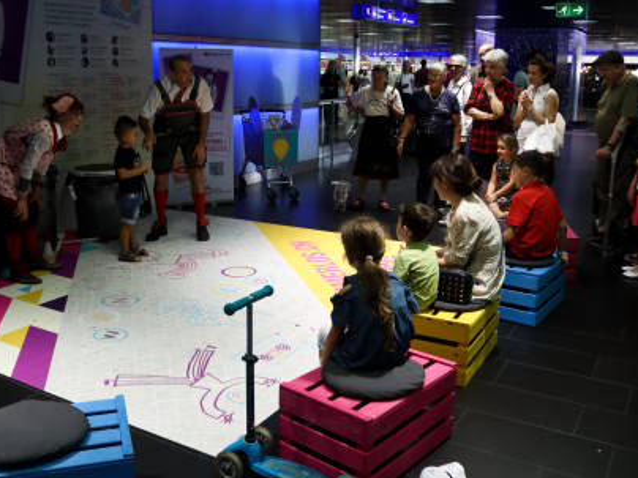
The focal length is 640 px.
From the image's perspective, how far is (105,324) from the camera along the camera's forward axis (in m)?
4.23

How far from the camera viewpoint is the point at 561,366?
3.81 metres

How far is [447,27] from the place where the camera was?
61.8ft

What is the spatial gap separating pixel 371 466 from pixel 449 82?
652 centimetres

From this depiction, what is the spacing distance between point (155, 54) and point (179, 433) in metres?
5.59

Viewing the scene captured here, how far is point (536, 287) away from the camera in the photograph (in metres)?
4.29

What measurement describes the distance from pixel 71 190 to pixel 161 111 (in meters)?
1.11

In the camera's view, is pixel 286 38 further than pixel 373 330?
Yes

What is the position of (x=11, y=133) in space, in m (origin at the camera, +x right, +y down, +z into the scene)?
(-2.33, -0.80, 4.76)

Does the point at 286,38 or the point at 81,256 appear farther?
the point at 286,38

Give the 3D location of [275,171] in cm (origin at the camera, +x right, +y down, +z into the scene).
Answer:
(-67, -104, 975)

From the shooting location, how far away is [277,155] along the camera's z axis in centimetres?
849

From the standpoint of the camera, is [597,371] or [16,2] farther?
[16,2]

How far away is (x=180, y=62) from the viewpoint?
19.2ft

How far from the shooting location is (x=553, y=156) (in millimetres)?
5352

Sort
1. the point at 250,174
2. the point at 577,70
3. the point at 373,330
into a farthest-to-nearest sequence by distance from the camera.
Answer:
the point at 577,70, the point at 250,174, the point at 373,330

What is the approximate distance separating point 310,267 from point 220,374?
6.81ft

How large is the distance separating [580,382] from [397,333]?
152 centimetres

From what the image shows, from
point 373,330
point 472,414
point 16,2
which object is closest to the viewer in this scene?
point 373,330

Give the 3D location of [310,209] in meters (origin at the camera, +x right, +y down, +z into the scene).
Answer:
(-0.11, -0.37, 7.90)

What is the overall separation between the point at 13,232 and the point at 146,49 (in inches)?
116

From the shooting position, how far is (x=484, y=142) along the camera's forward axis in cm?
637

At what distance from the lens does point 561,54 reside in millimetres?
19316
